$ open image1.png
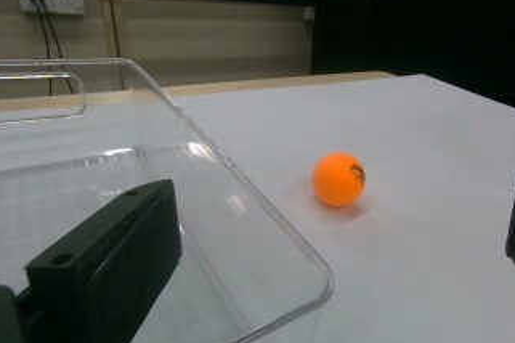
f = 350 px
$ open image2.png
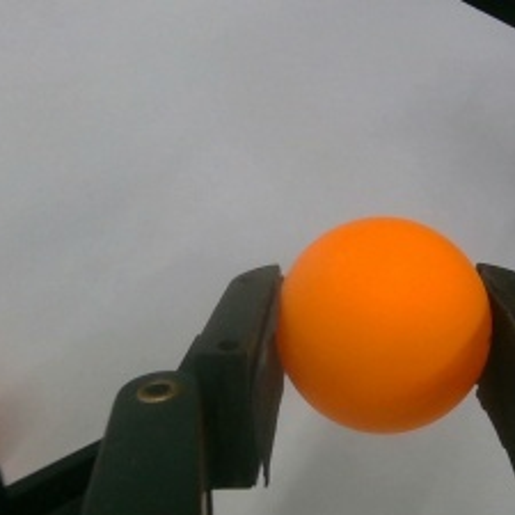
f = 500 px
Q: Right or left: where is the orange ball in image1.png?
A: right
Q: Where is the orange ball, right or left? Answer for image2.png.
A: right
